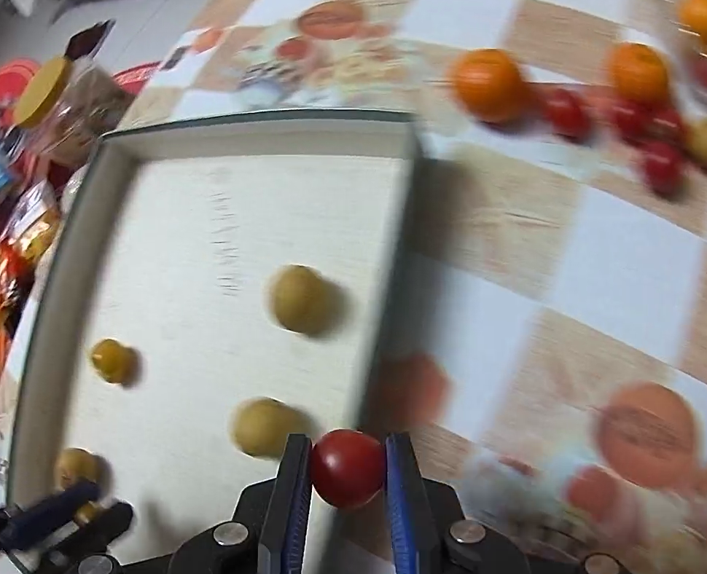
Say the depth of pixel (135, 26).
1407 mm.
In terms of distance to the camera, which is greater: pixel (132, 406) or pixel (18, 48)?
Pixel (18, 48).
Camera-to-pixel (654, 333) range?
156 mm.
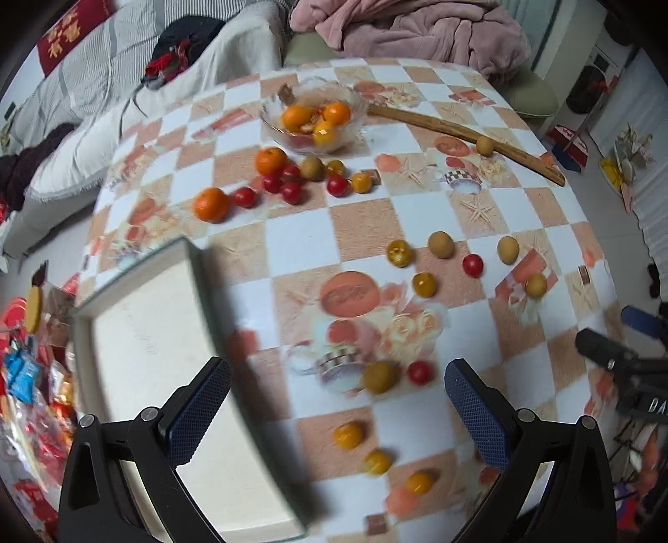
Say the depth of pixel (355, 367).
204 mm.
In terms of distance to the camera, which is greater: pixel (220, 475) or pixel (155, 155)?
Pixel (155, 155).
Camera-to-pixel (258, 272) range?
233 mm.
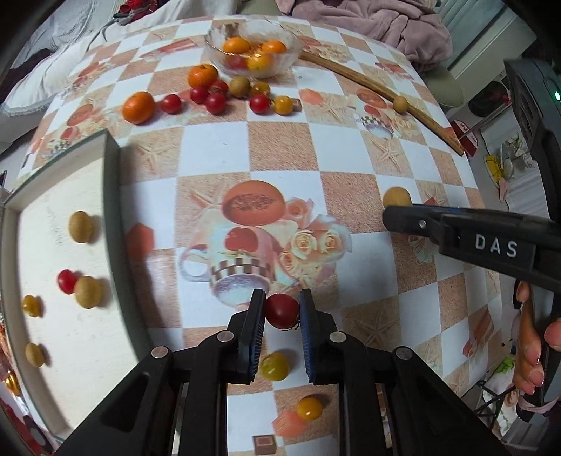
Say the depth of pixel (214, 357).
60 mm.
In terms of distance to the camera, which is greater: pixel (247, 398) or pixel (390, 284)?
Pixel (390, 284).
Camera-to-pixel (305, 257) range?
176 mm.
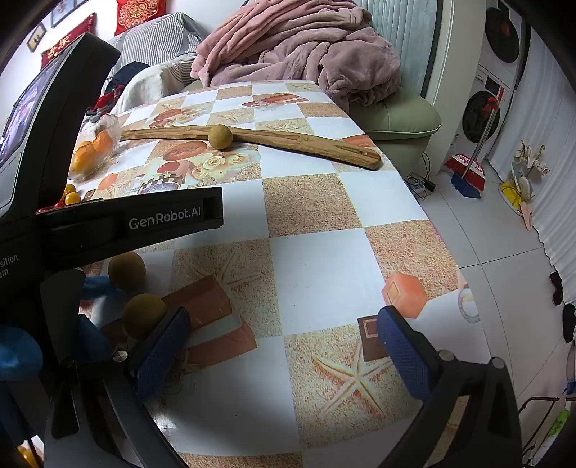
Say the depth of pixel (404, 206).
158 mm.
In terms of distance to the camera, which is greater: pixel (240, 228) or pixel (396, 372)?
Pixel (240, 228).
Camera-to-pixel (292, 131) range?
232 mm.
